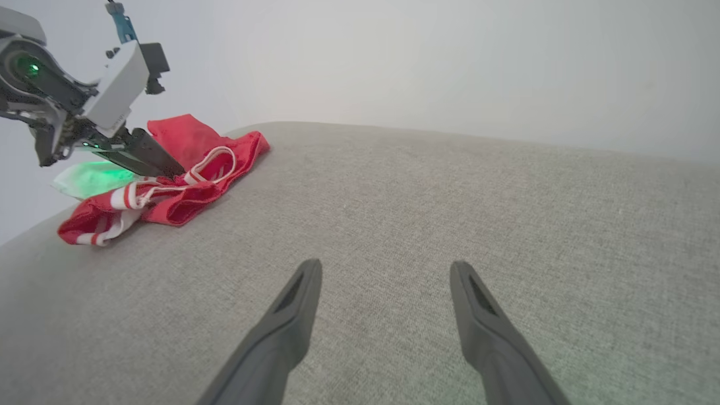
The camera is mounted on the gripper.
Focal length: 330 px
Q1. From the camera, how far is the point at (548, 366), in millimetres?
A1. The camera is 114 mm from the point at (548, 366).

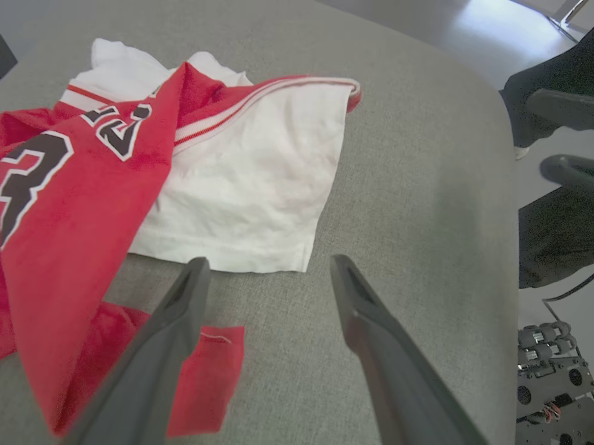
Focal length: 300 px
Q2. From the camera, how far is the point at (255, 384), in millimetres?
A2. The camera is 182 mm from the point at (255, 384).

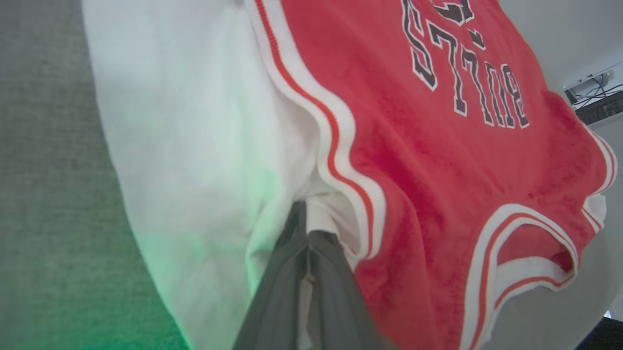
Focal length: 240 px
Q3. From the camera, how far is the point at (349, 61), in millimetres?
A3. The camera is 117 mm from the point at (349, 61).

